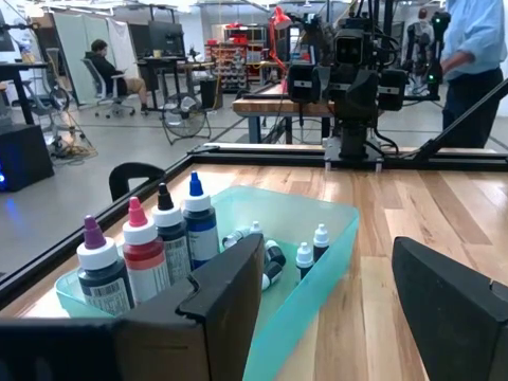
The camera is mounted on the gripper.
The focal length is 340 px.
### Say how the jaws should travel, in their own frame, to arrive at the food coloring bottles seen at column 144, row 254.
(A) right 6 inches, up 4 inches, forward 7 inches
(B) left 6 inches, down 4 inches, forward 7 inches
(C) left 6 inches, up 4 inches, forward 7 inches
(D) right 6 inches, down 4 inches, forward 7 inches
(B) left 6 inches, down 4 inches, forward 7 inches

